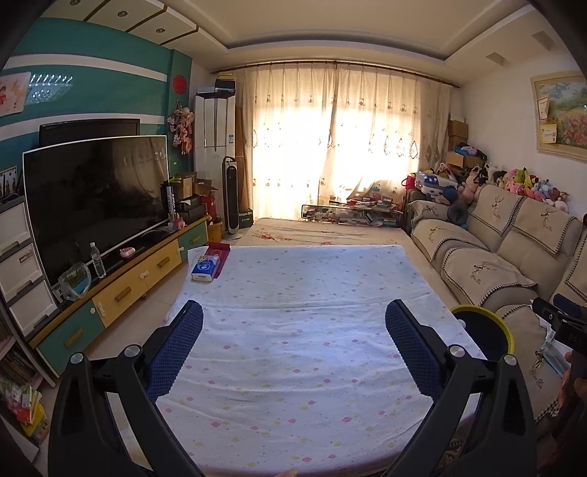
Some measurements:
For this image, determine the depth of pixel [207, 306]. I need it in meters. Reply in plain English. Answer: 0.43 m.
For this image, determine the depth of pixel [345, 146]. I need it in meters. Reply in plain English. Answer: 2.76 m.
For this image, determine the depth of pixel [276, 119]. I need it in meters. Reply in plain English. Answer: 2.74 m.
